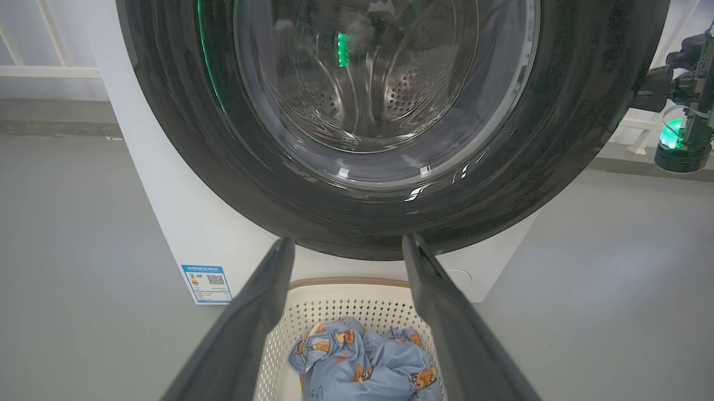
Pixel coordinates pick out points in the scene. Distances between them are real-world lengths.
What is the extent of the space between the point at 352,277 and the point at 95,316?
1.570ft

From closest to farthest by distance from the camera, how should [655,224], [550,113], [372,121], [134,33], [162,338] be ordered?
[134,33] < [550,113] < [372,121] < [162,338] < [655,224]

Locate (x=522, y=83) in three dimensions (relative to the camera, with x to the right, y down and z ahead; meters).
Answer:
(0.178, -0.122, 0.290)

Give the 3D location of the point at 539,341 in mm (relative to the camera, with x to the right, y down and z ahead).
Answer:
(359, 285, 529)

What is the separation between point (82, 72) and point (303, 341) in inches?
49.59

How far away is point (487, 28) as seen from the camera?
28.9 centimetres

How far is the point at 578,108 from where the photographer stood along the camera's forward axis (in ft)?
0.903

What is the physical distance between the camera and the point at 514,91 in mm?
299

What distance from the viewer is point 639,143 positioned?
1.283 metres

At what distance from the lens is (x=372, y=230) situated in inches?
14.74

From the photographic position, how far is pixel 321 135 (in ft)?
1.194

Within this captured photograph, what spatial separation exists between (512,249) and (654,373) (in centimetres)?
39.0

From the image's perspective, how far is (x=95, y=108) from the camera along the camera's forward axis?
3.575 feet

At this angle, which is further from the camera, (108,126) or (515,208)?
(108,126)

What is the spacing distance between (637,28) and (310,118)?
33.8cm

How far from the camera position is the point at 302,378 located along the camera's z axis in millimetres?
428

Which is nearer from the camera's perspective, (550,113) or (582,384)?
(550,113)

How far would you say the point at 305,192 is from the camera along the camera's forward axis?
34.6 centimetres

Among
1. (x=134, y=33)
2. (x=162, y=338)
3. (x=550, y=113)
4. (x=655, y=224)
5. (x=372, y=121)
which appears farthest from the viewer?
(x=655, y=224)

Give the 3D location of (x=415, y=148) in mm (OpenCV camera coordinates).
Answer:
(81, -64, 378)

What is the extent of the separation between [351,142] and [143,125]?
0.245m

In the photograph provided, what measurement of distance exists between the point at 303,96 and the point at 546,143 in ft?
0.939
